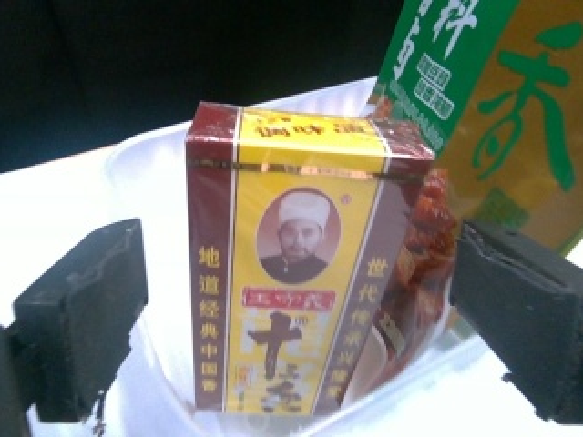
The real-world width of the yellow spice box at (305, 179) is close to 5.9 cm.
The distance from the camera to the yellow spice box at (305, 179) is 9.9 cm.
